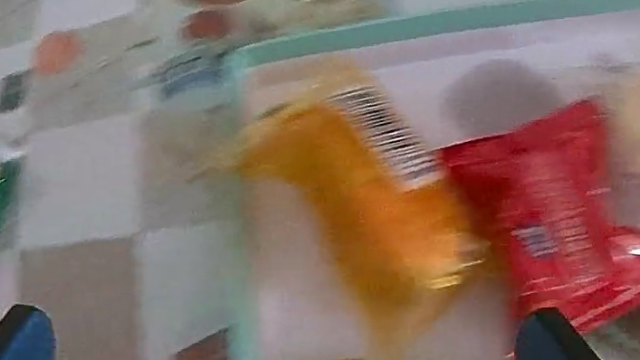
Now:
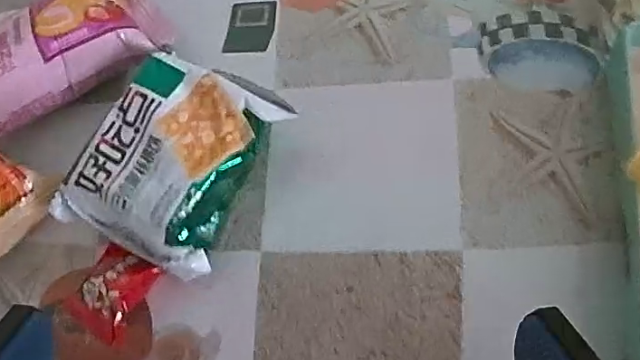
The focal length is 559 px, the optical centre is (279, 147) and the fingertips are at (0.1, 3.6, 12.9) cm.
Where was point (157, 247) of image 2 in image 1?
out of view
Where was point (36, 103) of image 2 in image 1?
out of view
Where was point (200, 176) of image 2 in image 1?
out of view
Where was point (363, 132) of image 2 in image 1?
[76, 159]
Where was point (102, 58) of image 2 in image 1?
out of view
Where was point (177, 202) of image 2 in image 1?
out of view
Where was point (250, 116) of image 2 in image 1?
out of view
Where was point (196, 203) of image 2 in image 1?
out of view
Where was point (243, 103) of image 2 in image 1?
out of view
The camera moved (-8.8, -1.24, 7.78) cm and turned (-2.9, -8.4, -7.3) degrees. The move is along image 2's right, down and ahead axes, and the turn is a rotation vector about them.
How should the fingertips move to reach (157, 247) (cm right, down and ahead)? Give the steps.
Match in image 1: out of view, so can't triangulate
Depth ≈ 17.2 cm
Right of the camera ≈ -3.9 cm
Down from the camera ≈ 3.2 cm
From the fingertips = (right, down, depth) - fingertips = (-3.9, 3.2, 17.2) - (0.1, 3.6, 12.9) = (-4.0, -0.4, 4.3) cm
Would the fingertips close on that exact spot? no
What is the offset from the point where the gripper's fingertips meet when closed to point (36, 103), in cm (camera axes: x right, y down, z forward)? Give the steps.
Match in image 1: out of view, so can't triangulate
Depth ≈ 20.7 cm
Right of the camera ≈ -9.7 cm
Down from the camera ≈ -1.7 cm
From the fingertips = (right, down, depth) - fingertips = (-9.7, -1.7, 20.7) - (0.1, 3.6, 12.9) = (-9.8, -5.3, 7.8) cm
Would the fingertips close on that exact spot? no
